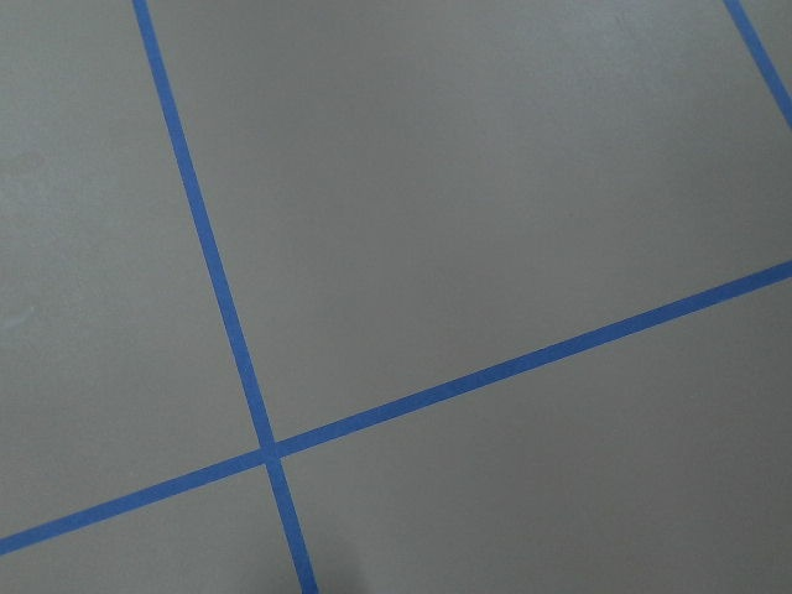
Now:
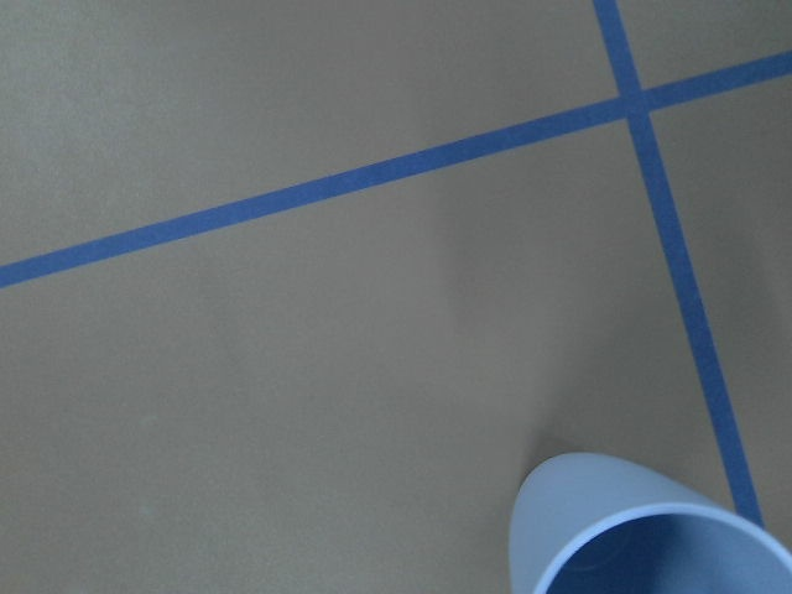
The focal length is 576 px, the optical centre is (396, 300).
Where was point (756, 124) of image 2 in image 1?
[353, 462]
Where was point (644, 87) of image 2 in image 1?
[275, 439]
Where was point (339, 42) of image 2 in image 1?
[71, 420]
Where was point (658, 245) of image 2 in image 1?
[291, 555]
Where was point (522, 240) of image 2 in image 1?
[197, 557]
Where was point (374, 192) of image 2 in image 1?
[94, 527]
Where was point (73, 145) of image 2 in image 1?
out of view
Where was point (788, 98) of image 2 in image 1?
[373, 442]
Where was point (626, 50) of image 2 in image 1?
[263, 415]
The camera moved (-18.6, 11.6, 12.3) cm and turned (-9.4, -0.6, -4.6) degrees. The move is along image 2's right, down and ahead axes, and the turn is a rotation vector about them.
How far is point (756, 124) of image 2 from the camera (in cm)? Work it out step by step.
Same point in image 1: (353, 462)
Lens distortion: small
With the camera's turn undone = (353, 462) rotated by (9.4, 0.6, 4.6) degrees = (352, 360)
Shift in x = 352 - 756 = -404 px
Pixels from centre = 352 - 396 = -44 px
Depth = (focal length × move right - pixels from centre × move ahead) / shift = (576 × (-18.6) - (-44) × 12.3) / (-404) = (-10713.6 - (-541.2)) / (-404) = -10172.4 / (-404) = 25.2 cm
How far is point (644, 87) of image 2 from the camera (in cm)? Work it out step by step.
Same point in image 1: (275, 439)
Lens distortion: small
With the camera's turn undone = (275, 439) rotated by (9.4, 0.6, 4.6) degrees = (277, 332)
Shift in x = 277 - 644 = -367 px
Pixels from centre = 277 - 396 = -119 px
Depth = (focal length × move right - pixels from centre × move ahead) / shift = (576 × (-18.6) - (-119) × 12.3) / (-367) = (-10713.6 - (-1463.7)) / (-367) = -9249.9 / (-367) = 25.2 cm
